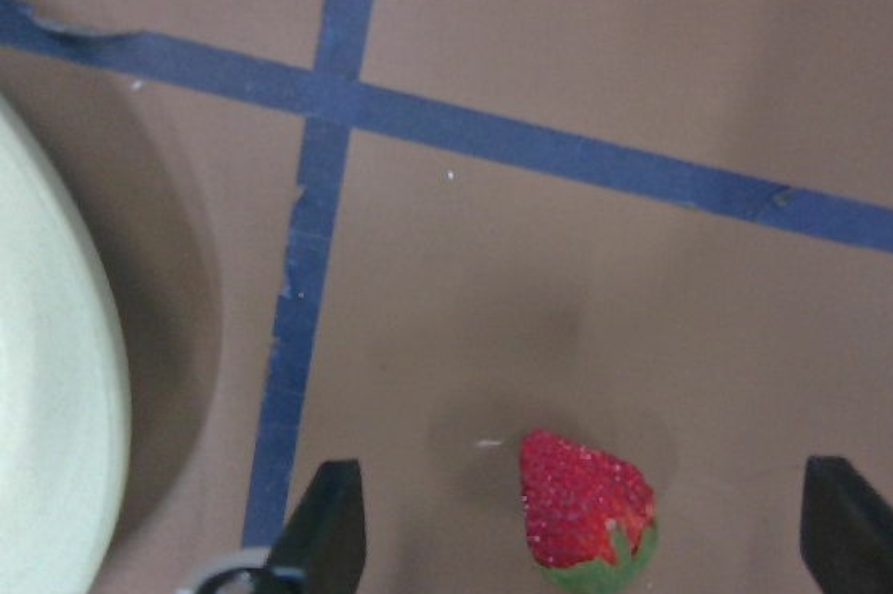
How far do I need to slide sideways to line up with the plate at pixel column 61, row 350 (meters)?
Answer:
left: 0.112 m
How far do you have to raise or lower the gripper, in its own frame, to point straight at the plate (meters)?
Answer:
up: 0.027 m
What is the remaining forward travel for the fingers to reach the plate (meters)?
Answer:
0.005 m
